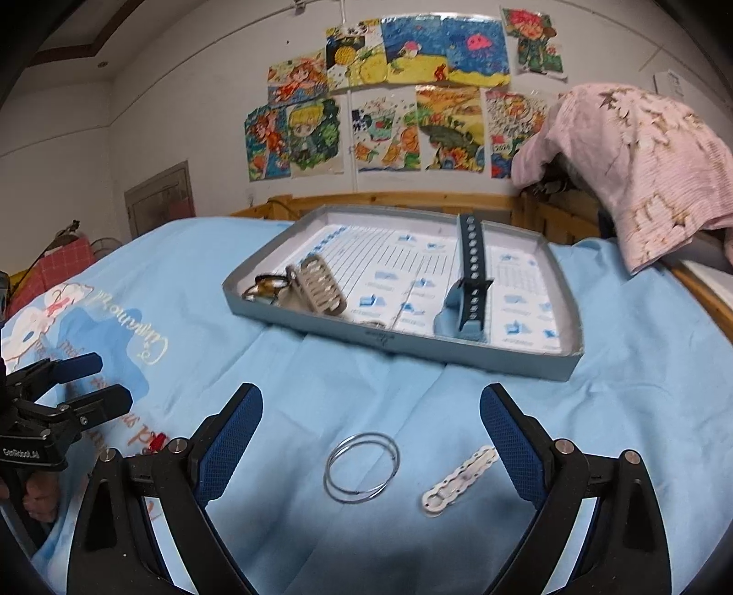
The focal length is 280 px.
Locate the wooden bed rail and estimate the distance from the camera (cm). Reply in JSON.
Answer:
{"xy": [389, 198], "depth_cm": 105.7}

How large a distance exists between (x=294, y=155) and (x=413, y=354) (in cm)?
119.6

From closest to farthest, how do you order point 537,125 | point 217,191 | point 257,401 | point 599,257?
point 257,401 → point 599,257 → point 537,125 → point 217,191

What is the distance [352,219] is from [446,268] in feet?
0.628

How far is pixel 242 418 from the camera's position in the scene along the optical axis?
0.292 ft

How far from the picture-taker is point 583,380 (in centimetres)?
16.6

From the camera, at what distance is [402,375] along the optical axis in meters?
0.214

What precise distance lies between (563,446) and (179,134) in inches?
76.43

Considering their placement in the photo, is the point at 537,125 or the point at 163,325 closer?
the point at 163,325

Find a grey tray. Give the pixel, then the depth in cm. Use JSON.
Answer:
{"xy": [503, 365], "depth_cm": 19.0}

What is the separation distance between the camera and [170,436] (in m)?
0.157

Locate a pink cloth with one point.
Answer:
[641,159]

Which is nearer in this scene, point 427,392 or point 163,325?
point 427,392

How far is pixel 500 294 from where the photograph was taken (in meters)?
0.283

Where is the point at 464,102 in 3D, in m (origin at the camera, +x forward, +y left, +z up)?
(0.826, -0.370, 0.794)

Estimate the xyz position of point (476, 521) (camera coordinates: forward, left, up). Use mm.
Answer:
(100, -52, -103)

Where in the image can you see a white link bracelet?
[457,478]

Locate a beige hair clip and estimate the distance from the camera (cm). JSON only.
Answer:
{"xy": [321, 285], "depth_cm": 23.8}

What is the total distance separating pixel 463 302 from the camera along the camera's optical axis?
0.190 m

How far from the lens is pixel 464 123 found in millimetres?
869

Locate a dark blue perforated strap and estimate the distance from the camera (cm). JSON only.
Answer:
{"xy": [474, 265], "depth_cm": 18.6}

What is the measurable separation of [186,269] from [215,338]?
152 millimetres

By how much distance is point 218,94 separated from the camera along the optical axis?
99.8 cm
